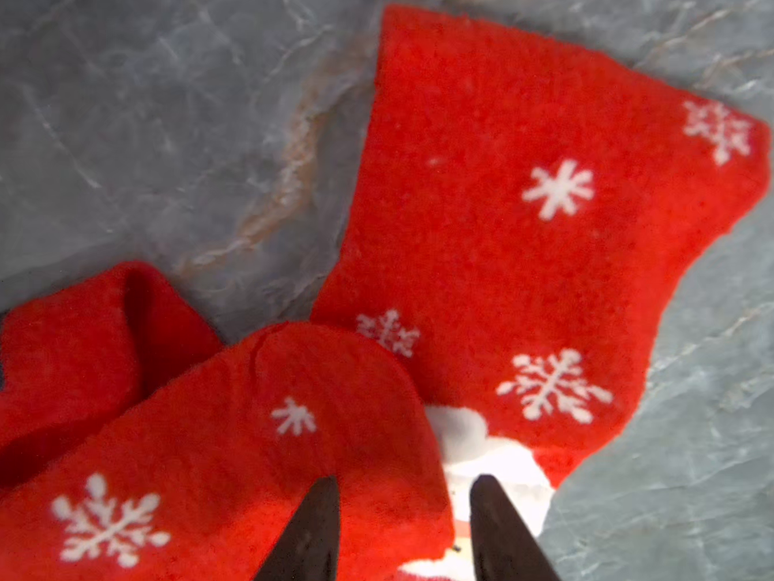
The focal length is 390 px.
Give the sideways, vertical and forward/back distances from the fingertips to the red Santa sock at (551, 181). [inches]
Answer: 1.1 inches to the right, 2.8 inches up and 0.5 inches forward.
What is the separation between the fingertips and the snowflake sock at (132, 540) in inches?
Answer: Close to 2.3 inches.
